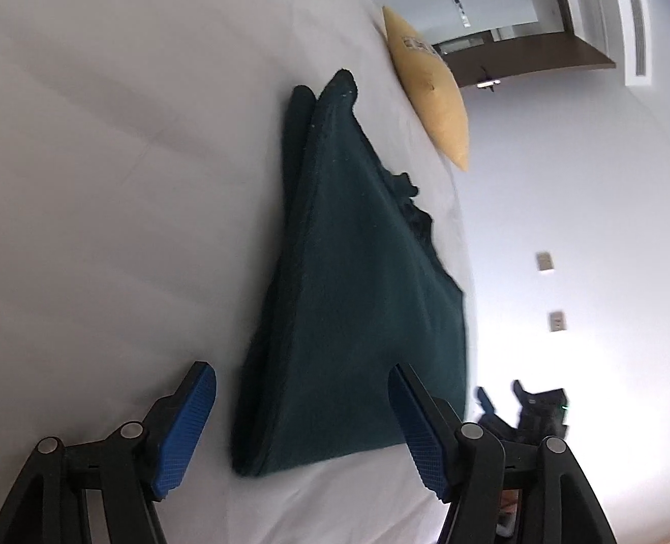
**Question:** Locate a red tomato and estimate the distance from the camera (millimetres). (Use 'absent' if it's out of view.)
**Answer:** absent

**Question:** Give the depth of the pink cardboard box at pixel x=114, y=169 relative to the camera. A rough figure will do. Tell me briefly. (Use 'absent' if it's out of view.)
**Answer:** absent

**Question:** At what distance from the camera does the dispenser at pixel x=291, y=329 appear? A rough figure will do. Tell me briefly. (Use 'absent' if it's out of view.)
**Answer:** absent

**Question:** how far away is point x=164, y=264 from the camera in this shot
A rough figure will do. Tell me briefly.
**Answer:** The camera's distance to point x=164, y=264 comes out to 100 millimeters.

